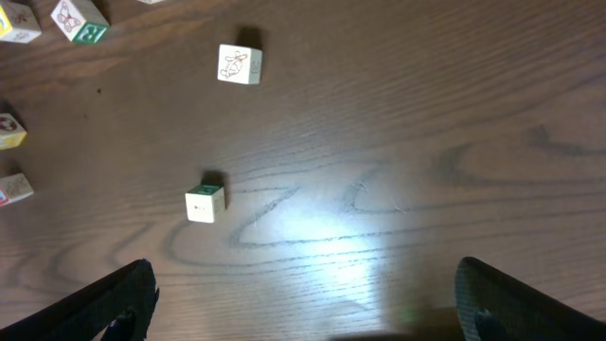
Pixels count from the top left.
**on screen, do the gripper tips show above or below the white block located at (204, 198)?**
below

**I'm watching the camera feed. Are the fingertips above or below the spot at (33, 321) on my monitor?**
above

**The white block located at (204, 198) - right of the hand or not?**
no

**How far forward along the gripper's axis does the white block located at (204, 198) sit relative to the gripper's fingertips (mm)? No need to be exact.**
197 mm

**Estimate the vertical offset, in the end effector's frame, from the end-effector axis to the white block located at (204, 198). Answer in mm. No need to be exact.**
down: 85 mm

